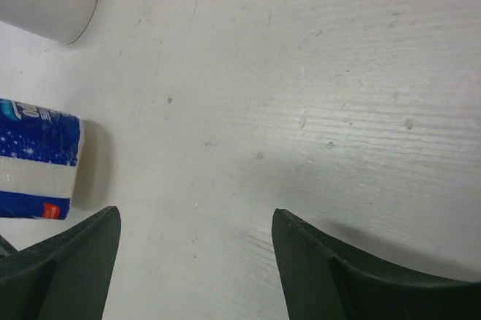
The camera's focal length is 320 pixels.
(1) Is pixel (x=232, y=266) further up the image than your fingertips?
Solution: no
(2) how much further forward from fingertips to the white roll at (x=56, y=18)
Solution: 24.1 cm
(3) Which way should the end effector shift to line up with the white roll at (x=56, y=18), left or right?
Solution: left
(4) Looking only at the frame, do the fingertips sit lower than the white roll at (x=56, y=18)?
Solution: yes
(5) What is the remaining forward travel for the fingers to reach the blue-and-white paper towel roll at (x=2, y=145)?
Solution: 9.4 cm
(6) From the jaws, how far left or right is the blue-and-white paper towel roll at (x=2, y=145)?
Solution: left by 15.2 cm
